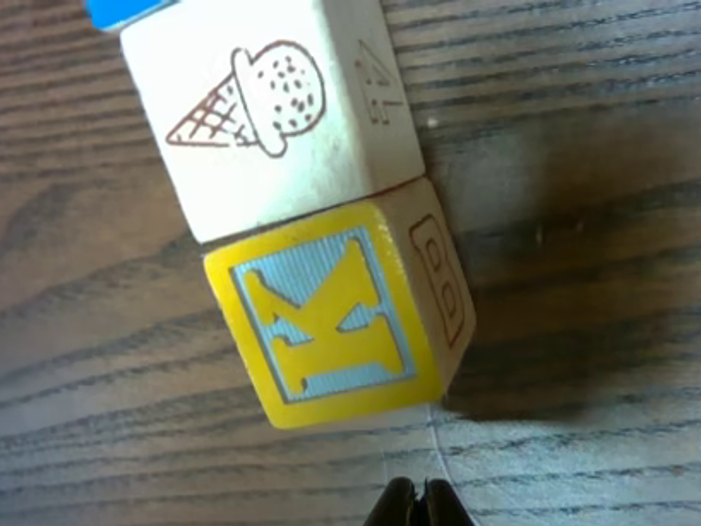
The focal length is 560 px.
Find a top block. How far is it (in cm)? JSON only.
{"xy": [268, 76], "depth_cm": 7.3}
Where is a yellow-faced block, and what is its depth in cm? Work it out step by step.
Position in the image: (340, 288)
Endpoints: (315, 214), (381, 410)
Span in pixels = √((381 - 315)² + (410 - 214)²) = 207 px
Real span ≈ 3.0 cm
Depth = focal length · real span / span in pixels = 560 · 3.0 / 207 = 8.1 cm
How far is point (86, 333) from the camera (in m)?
0.13
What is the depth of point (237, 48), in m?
0.07
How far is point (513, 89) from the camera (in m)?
0.09
